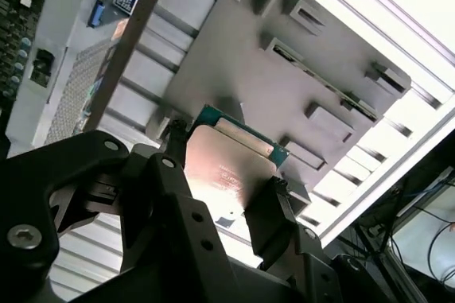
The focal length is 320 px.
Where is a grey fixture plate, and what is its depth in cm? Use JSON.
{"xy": [231, 62], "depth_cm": 32.3}
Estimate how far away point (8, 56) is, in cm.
30.9
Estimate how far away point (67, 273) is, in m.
0.507
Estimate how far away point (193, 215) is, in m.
0.087
